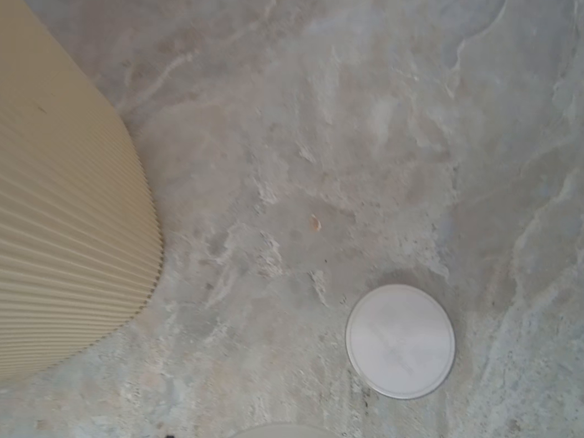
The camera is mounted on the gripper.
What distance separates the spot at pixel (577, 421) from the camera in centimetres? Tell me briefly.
Estimated at 21.0 cm.

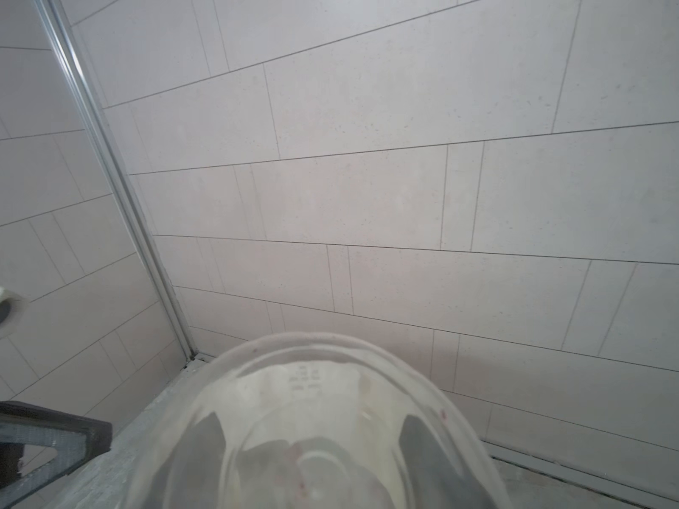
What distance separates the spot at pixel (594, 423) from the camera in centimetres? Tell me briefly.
Estimated at 45.1 cm.

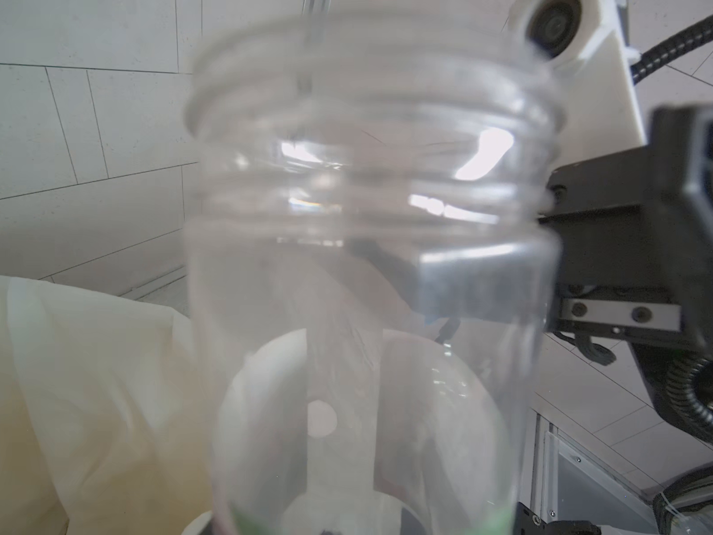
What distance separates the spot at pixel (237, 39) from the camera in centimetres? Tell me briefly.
Estimated at 45.8 cm.

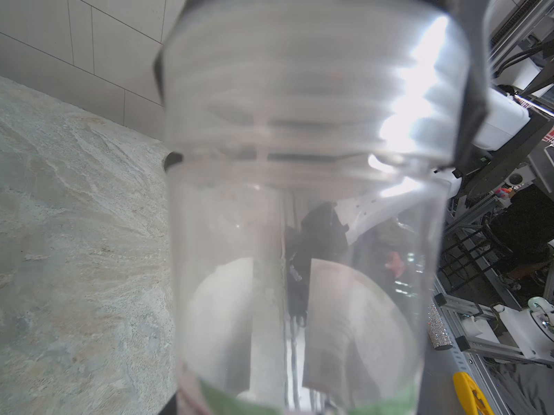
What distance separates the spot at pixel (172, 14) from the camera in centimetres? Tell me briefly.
Estimated at 48.3 cm.

